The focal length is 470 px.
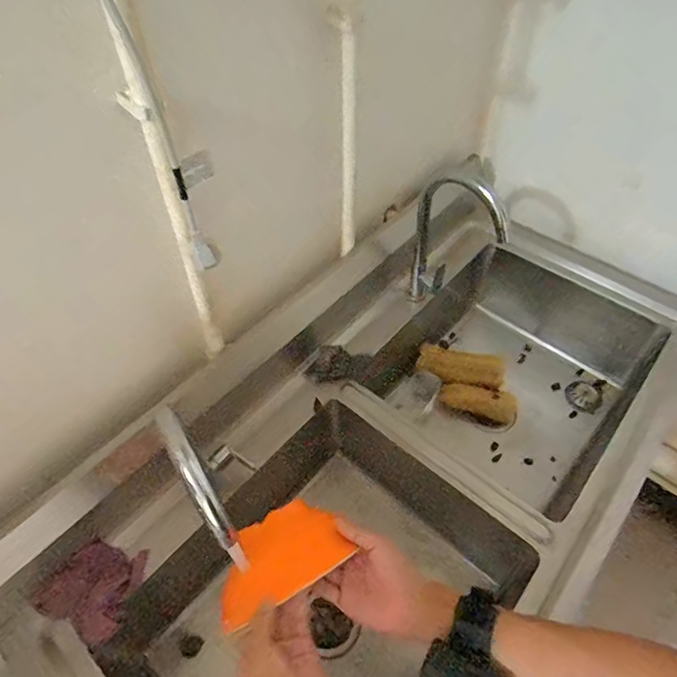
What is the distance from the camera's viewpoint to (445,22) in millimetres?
938

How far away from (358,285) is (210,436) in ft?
1.381

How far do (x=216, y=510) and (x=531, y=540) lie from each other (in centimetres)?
48.5

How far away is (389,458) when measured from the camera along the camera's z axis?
3.091 ft

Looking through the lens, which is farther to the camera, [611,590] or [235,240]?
[611,590]

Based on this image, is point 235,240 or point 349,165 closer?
point 349,165

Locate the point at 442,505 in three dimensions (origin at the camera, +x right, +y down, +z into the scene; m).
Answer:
(0.201, 0.322, 0.911)

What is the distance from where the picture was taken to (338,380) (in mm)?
841

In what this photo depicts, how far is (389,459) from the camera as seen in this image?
943 millimetres

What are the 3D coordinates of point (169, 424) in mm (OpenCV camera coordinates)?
(-169, 85, 472)

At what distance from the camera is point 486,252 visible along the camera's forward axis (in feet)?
3.618

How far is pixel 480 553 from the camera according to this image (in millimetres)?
875

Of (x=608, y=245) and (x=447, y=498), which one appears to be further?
(x=608, y=245)

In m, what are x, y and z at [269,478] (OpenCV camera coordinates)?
(-0.136, 0.274, 0.927)

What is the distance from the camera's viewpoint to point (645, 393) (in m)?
1.215

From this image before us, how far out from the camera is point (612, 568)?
1357mm

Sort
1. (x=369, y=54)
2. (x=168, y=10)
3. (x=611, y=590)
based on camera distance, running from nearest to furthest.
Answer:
(x=168, y=10)
(x=369, y=54)
(x=611, y=590)

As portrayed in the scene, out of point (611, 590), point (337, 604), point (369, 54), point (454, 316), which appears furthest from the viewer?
point (611, 590)

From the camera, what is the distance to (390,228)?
0.960 m

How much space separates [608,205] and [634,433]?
25.84 inches

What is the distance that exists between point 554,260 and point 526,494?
19.63 inches

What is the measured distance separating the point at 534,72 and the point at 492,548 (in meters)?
0.921

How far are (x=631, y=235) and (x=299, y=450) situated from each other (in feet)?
2.749
